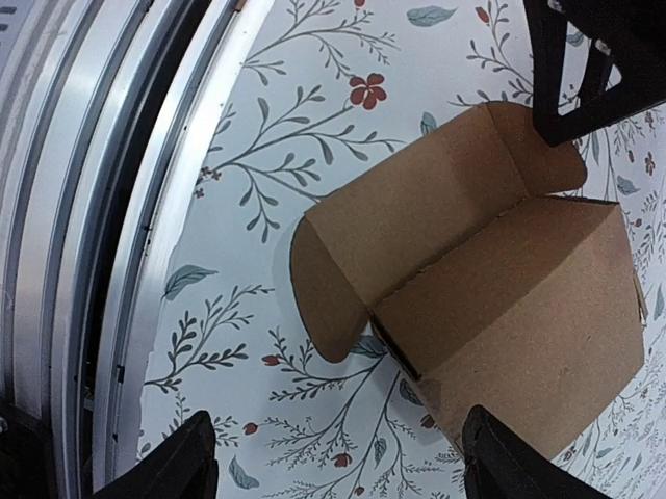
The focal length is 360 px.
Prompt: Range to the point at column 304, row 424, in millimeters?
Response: ~172mm

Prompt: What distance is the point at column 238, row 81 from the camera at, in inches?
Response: ~5.6in

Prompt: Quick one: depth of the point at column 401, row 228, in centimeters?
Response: ~16.1cm

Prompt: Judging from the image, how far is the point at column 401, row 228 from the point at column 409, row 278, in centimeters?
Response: ~2.4cm

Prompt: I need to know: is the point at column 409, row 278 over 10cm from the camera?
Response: yes

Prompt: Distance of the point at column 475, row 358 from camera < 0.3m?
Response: yes

